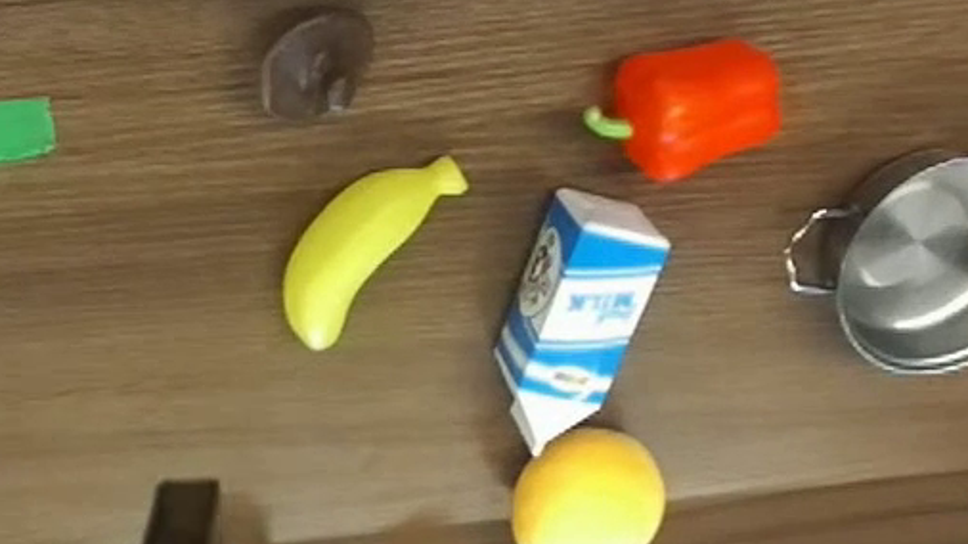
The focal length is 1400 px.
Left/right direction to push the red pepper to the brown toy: left.
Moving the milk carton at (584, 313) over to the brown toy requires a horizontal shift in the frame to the left.
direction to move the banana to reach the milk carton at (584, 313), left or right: right
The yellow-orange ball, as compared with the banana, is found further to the right in the image.
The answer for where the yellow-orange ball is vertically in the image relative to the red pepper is down.
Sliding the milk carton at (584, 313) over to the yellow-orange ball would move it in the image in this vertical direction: down.
